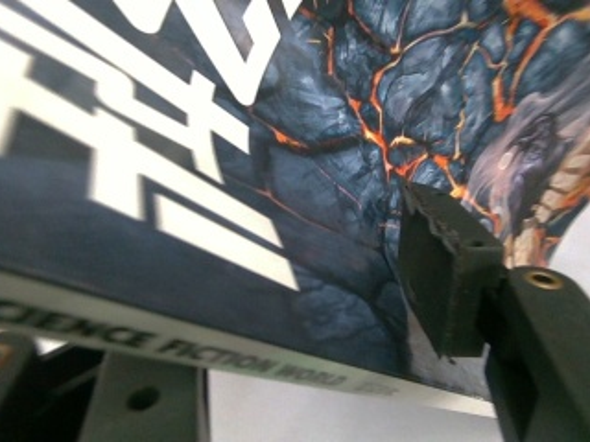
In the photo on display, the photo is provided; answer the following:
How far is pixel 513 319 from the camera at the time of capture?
0.223 ft

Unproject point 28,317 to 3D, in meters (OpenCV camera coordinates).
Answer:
(-0.028, 0.010, 0.042)

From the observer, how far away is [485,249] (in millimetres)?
75

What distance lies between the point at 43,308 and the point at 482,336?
7.7cm

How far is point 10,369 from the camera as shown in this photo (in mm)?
54

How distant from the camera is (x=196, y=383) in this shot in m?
0.05

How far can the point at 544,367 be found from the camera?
2.23 inches

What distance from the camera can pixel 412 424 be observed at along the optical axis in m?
0.19

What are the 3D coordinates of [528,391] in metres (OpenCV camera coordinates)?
(0.040, 0.030, 0.068)

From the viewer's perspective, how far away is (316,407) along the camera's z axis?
19.1 cm

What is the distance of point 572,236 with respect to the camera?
0.27m

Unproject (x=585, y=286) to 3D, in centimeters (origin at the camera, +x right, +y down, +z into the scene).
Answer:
(18.5, 4.2, 24.7)

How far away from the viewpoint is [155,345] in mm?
51

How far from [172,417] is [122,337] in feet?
0.04

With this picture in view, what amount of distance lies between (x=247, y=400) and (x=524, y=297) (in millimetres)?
156

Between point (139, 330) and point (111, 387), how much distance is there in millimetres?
12
